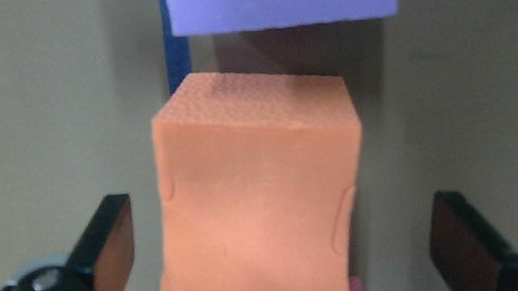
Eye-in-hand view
how do i move the hand so it points straight at the small orange matte foam cube near <259, 150>, left/right and up/down
Use millimetres. Roughly is fine. Return JSON. Positive means right and down.
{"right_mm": -7, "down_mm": -26}
